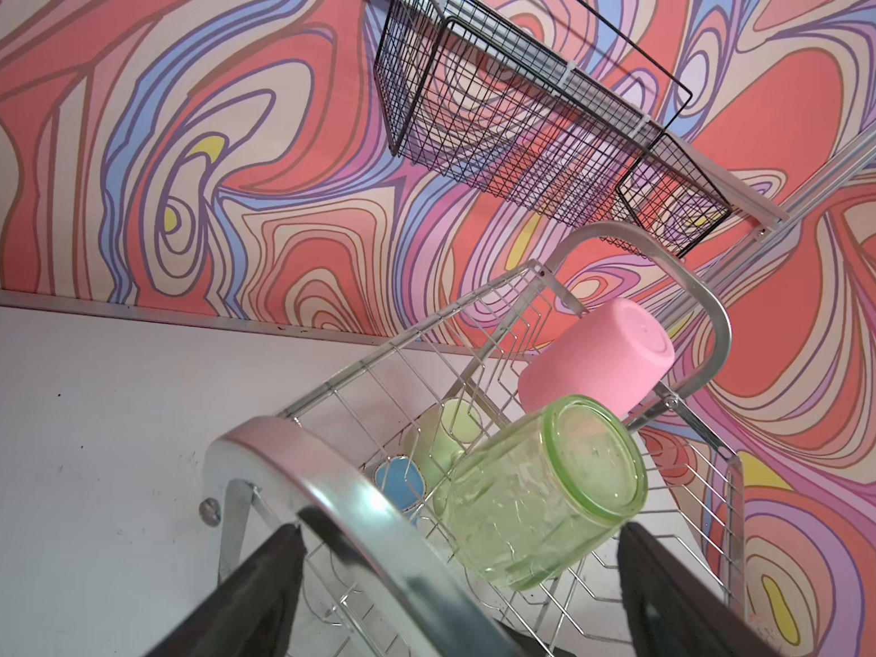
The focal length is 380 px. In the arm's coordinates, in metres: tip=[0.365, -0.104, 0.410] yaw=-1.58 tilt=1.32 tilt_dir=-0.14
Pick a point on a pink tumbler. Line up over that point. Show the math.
Pink tumbler: pixel (608, 360)
Spot straight below the gripper: below the image
Error right in the image ≈ 0.135 m
Error up in the image ≈ 0.143 m
Image right, in the arm's axes = (cos(yaw), sin(yaw)) = (cos(-1.58), sin(-1.58)) = (-0.009, -1.000)
Image up, in the arm's axes = (-sin(yaw), cos(yaw)) = (1.000, -0.009)
Move = error right · image right + error up · image up = 0.135 · (-0.009, -1.000) + 0.143 · (1.000, -0.009) = (0.142, -0.136) m
Target = tip + move = (0.365, -0.104) + (0.142, -0.136) = (0.507, -0.240) m
Distance to move = √(0.142² + (-0.136)²) = 0.197 m
Lined up before the move (within 0.02 m)? 0.197 ≥ 0.02, so no
